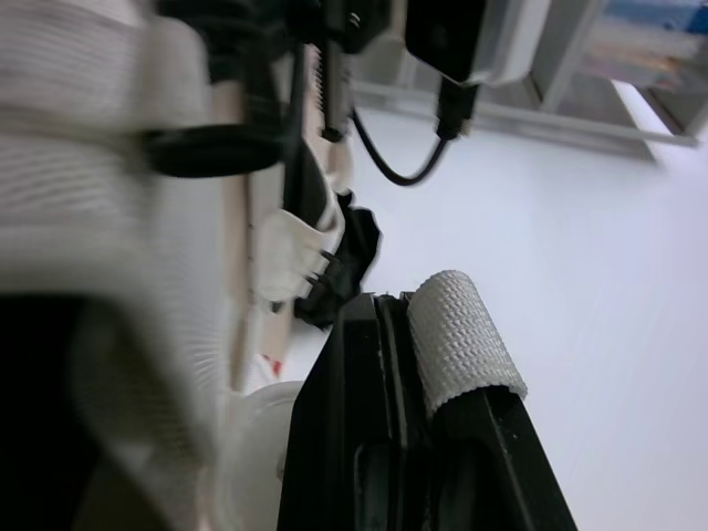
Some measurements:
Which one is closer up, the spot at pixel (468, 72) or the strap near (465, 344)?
the strap near (465, 344)
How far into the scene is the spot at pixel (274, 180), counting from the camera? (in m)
0.296 metres
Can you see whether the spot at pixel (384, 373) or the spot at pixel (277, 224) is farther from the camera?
the spot at pixel (277, 224)
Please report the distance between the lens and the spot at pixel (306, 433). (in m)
0.061 metres
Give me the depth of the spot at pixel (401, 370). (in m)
0.065 metres
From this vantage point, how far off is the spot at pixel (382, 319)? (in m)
0.074 metres
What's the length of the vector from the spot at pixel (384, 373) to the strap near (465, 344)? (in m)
0.013 metres
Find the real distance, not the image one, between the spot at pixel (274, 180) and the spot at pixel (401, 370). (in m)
0.251 metres
